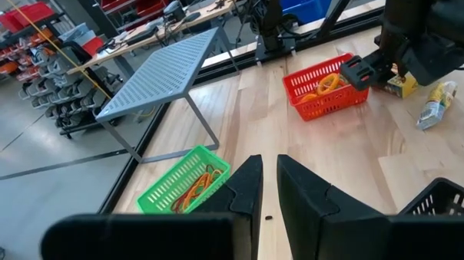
<question>Which horizontal direction should the green tray seen at x=156, y=199 be moved so that it is in the centre of the image, not off to one side?</question>
<answer>right</answer>
<question>Which direction, right or left, would a robot push the green tray seen at x=156, y=199 to get it to the red tray seen at x=301, y=82?</question>
<answer>right</answer>
<question>Can you tell me whether the gripper should move up or down in the image to get away from the green tray seen at x=156, y=199?</question>
<answer>up</answer>
